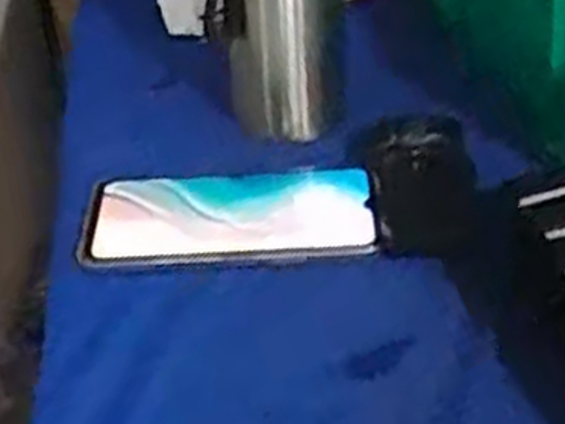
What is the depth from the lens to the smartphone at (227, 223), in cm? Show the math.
Edges: (85, 229), (375, 216)
Physical size parallel to the image plane ≈ 16.2 cm
Size in pixels = √((375 − 85)² + (229 − 216)²) = 290 px
Focal length ≈ 1100 px
Depth = focal length × physical size ÷ size in pixels = 1100 × 16.2 ÷ 290 = 61.4 cm
